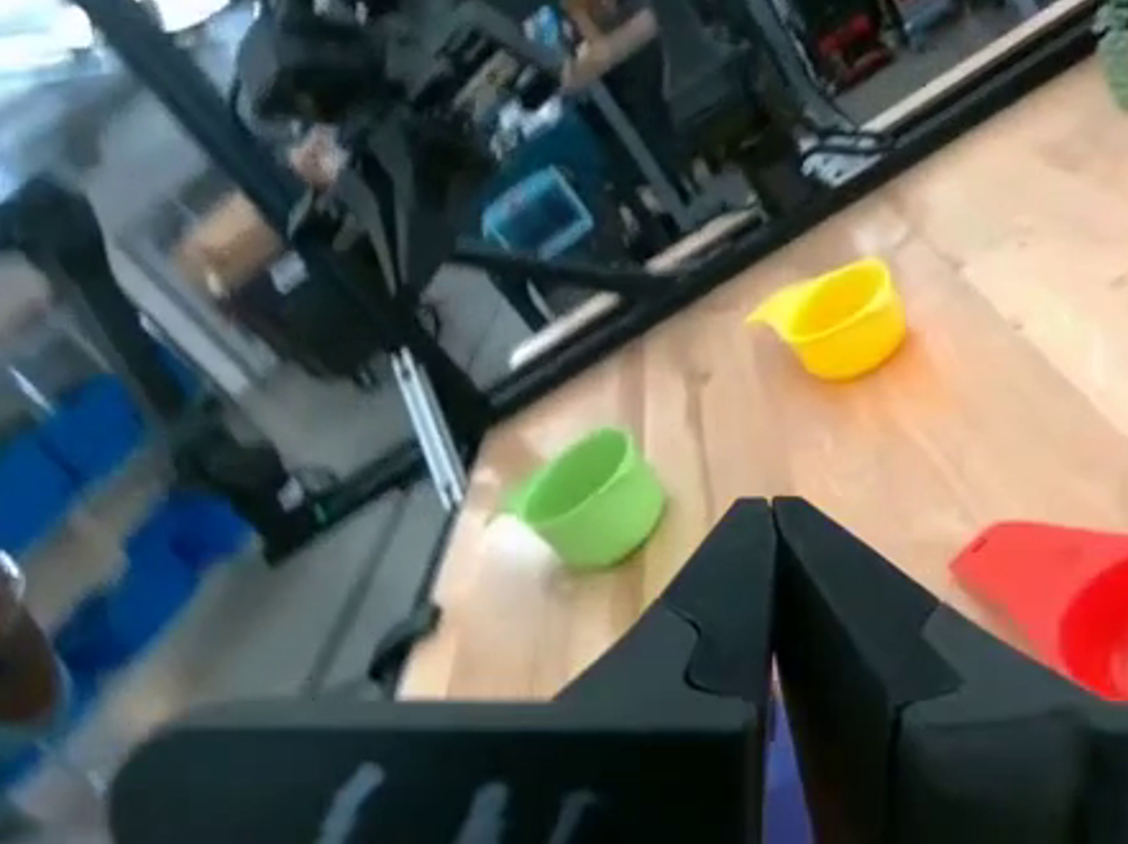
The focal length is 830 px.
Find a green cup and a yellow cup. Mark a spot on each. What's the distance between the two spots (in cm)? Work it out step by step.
Green cup: pixel (564, 500), depth ~ 49.4 cm
Yellow cup: pixel (830, 315), depth ~ 48.8 cm
Offset across the image ~ 19.2 cm
Depth offset = 49.4 - 48.8 = 0.6 cm
Straight-line distance = sqrt(offset across the image**2 + depth offset**2) = sqrt(19.2**2 + 0.6**2) = 19.2 cm
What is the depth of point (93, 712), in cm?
236.7
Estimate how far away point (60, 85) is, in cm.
337.2
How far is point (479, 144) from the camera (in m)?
0.40
